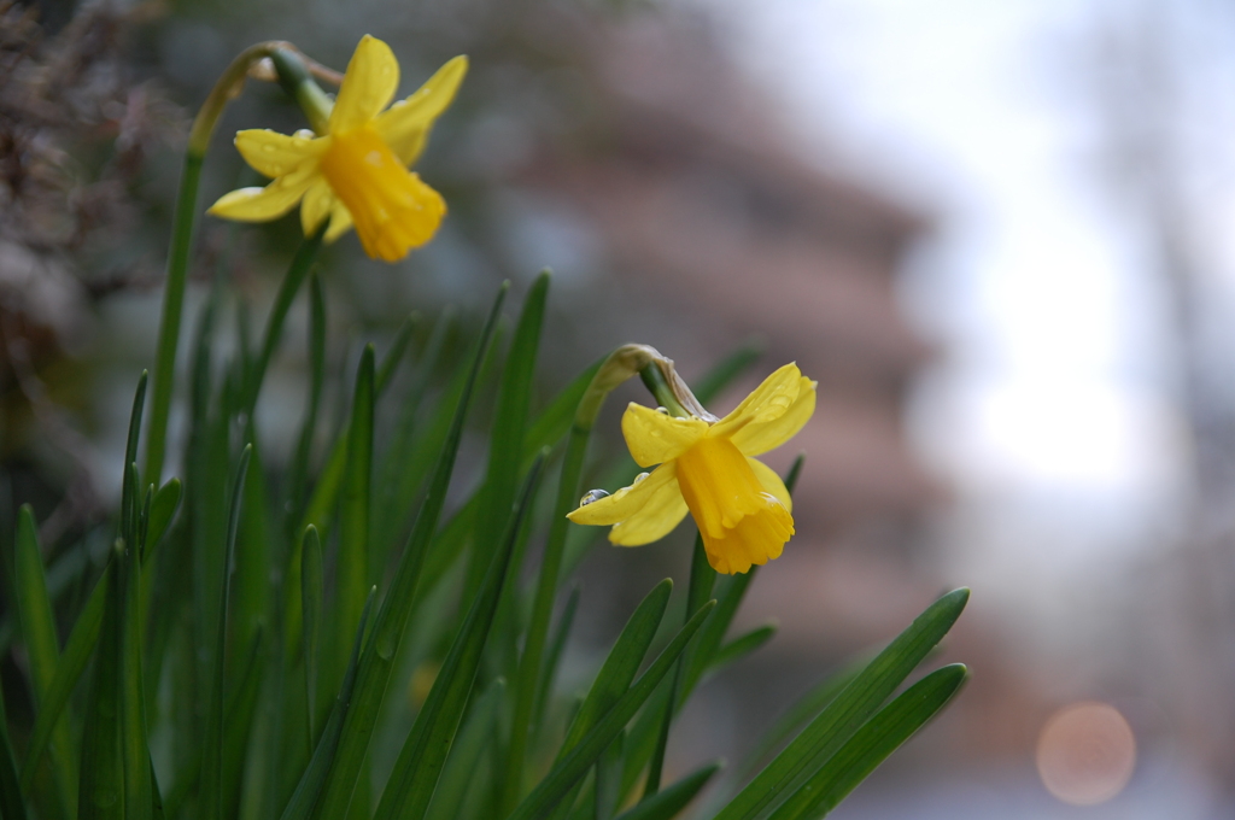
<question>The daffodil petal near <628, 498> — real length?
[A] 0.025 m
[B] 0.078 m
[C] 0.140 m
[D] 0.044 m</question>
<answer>[A] 0.025 m</answer>
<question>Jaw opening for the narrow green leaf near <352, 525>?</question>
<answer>0.007 m</answer>
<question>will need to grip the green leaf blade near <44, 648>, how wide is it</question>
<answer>0.008 m</answer>
